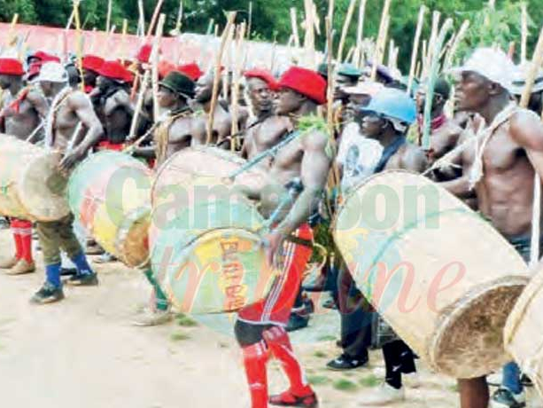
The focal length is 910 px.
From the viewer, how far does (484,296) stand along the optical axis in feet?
10.1

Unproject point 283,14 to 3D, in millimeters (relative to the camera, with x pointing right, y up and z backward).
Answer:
(384, 5847, -28060)

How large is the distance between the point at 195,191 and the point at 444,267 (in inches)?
61.0

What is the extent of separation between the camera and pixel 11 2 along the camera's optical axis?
2483 cm

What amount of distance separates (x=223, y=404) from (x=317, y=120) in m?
1.55

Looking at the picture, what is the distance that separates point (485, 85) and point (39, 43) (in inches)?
674

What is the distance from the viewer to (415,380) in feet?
16.9

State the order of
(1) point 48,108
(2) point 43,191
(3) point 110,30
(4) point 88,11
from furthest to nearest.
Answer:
(4) point 88,11, (3) point 110,30, (1) point 48,108, (2) point 43,191

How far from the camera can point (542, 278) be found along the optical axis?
2662 millimetres

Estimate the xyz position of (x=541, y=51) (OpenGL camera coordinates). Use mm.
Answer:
(1105, 621, -3695)

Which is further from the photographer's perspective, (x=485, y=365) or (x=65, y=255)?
(x=65, y=255)

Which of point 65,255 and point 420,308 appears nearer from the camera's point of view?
point 420,308

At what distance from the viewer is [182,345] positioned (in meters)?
5.80

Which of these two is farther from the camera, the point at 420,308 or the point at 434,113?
the point at 434,113

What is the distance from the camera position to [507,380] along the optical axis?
456 cm

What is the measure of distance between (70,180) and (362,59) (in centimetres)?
537

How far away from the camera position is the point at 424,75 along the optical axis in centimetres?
897

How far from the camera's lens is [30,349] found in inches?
218

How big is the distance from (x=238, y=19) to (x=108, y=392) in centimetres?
2430

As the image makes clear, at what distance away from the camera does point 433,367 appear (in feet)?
10.7

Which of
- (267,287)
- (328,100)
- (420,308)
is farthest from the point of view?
(328,100)

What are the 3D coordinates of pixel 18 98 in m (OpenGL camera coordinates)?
(-2.14, 0.89, -7.72)

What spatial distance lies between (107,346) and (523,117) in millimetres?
3180
